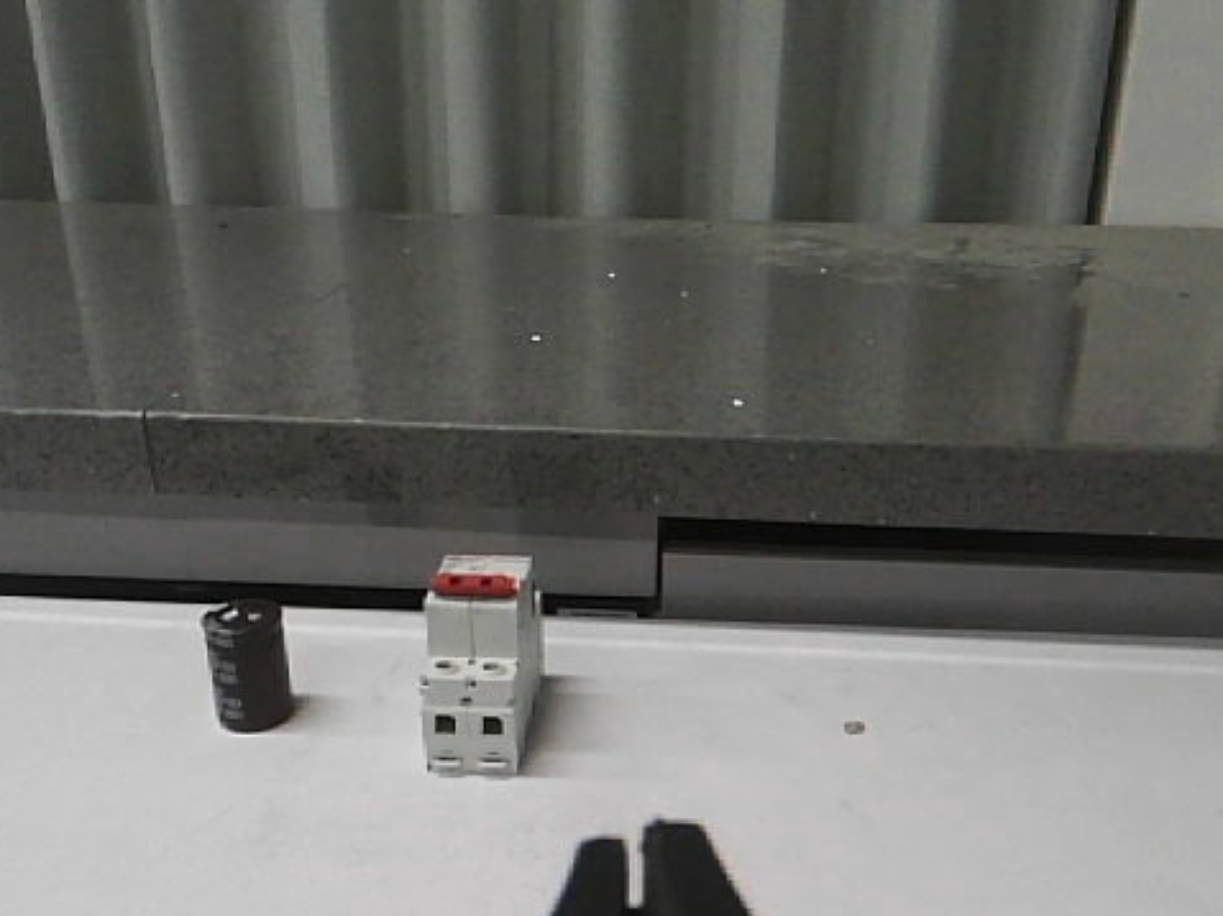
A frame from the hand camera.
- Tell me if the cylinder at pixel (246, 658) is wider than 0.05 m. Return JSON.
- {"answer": false}
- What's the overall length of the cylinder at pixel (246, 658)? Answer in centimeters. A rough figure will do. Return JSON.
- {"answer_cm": 5}
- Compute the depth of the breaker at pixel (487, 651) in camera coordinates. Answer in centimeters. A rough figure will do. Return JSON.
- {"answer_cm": 47}
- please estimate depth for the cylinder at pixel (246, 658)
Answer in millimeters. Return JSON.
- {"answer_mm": 492}
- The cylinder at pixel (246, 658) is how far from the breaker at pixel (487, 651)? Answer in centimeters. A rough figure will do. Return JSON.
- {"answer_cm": 10}
